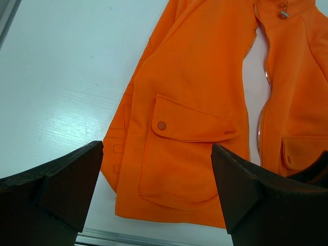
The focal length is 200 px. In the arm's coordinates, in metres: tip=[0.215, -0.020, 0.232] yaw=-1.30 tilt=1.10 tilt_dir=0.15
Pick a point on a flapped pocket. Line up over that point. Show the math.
Flapped pocket: pixel (189, 128)
Spot straight below the gripper: (134, 157)
Error right in the picture ≈ 0.098 m
Error up in the picture ≈ 0.055 m
Picture right, in the arm's axes = (cos(yaw), sin(yaw)) = (cos(-1.30), sin(-1.30)) = (0.267, -0.964)
Picture up, in the arm's axes = (-sin(yaw), cos(yaw)) = (0.964, 0.267)
Move = error right × picture right + error up × picture up = 0.098 × (0.267, -0.964) + 0.055 × (0.964, 0.267) = (0.079, -0.080) m
New position = tip + move = (0.215, -0.020) + (0.079, -0.080) = (0.294, -0.100) m
Distance to move = √(0.079² + (-0.080)²) = 0.112 m
Lined up already (within 0.02 m)? 0.112 ≥ 0.02, so no
